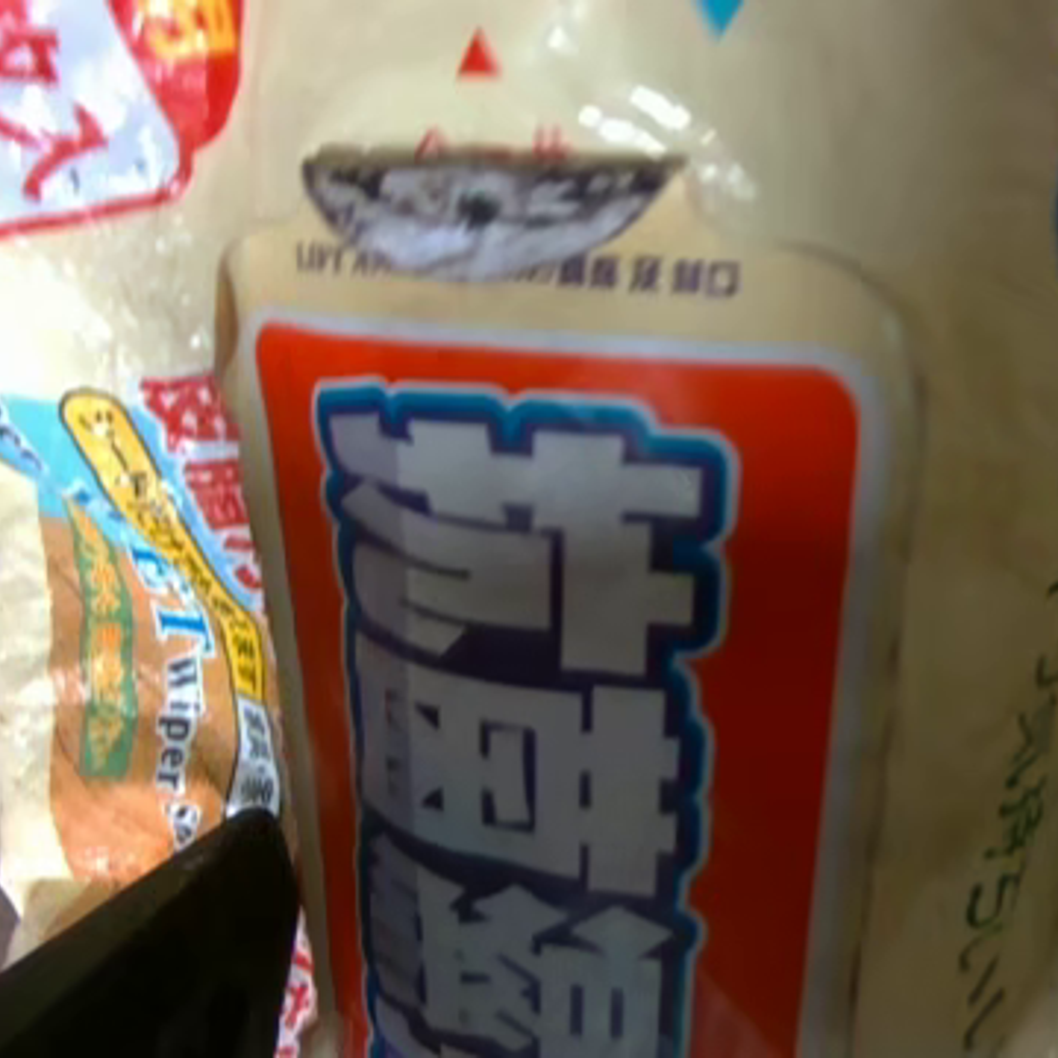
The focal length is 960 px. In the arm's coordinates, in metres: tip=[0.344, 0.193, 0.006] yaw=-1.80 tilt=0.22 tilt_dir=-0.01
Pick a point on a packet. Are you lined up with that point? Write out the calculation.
Packet: at (721, 298)
Going straight down, the gripper lands at: (670, 797)
Gap right in the image ~ 0.005 m
Gap up in the image ~ 0.055 m
Image right, in the arm's axes = (cos(yaw), sin(yaw)) = (cos(-1.80), sin(-1.80)) = (-0.227, -0.974)
Image up, in the arm's axes = (-sin(yaw), cos(yaw)) = (0.974, -0.227)
Move = gap right * image right + gap up * image up = 0.005 * (-0.227, -0.974) + 0.055 * (0.974, -0.227) = (0.052, -0.017) m
New position = tip + move = (0.344, 0.193) + (0.052, -0.017) = (0.396, 0.176) m
Length of the move = sqrt(0.052**2 + (-0.017)**2) = 0.055 m
Lined up (within 0.02 m)? 0.055 >= 0.02, so no
